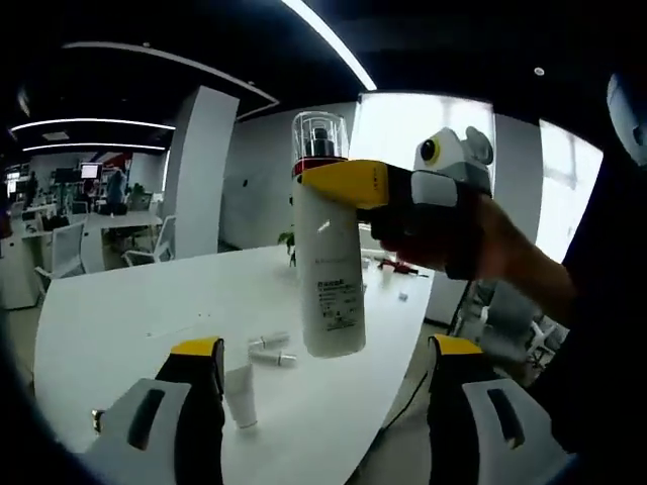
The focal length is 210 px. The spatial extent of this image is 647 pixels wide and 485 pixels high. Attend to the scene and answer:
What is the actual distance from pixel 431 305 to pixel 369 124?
2.335 m

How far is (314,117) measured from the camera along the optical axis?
12.8 cm

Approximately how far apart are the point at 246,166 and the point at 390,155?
7.830 ft

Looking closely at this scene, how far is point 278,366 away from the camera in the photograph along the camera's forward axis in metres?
0.467

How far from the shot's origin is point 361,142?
2.466m

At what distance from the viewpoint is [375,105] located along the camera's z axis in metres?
2.294

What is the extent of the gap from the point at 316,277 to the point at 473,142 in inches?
7.38

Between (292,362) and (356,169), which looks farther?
(292,362)

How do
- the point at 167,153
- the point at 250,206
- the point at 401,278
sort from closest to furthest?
the point at 401,278 < the point at 250,206 < the point at 167,153

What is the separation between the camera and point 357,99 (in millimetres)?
2368

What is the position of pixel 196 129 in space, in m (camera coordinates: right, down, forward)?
(-1.778, -1.531, 2.200)

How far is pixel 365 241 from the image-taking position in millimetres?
2566

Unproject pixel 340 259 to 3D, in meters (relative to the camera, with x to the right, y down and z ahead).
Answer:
(0.007, 0.009, 0.119)

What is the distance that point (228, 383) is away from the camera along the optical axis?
215 mm

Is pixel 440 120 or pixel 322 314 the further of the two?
pixel 440 120

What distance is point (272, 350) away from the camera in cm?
52.2

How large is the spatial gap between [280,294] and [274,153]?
276.0 centimetres
